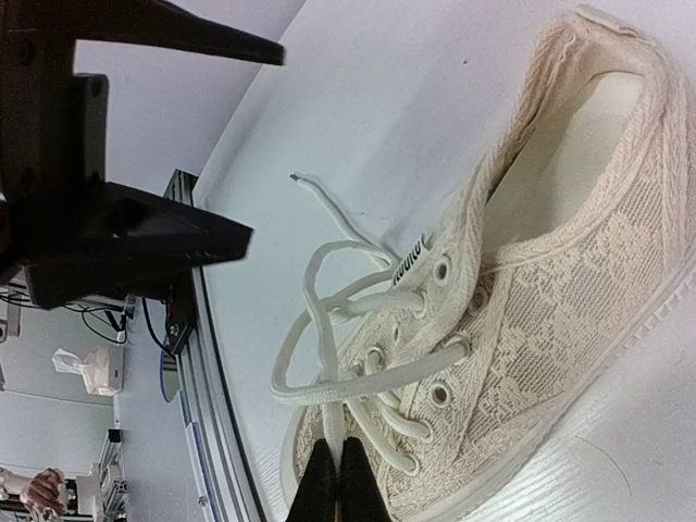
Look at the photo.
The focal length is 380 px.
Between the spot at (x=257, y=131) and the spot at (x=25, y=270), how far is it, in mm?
357 mm
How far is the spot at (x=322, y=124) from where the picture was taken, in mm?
305 mm
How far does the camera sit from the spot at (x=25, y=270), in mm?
90 mm
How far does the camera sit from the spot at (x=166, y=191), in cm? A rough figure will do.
58 cm
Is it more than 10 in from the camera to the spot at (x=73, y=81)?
no
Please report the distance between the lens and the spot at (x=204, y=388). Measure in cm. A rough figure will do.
34 cm
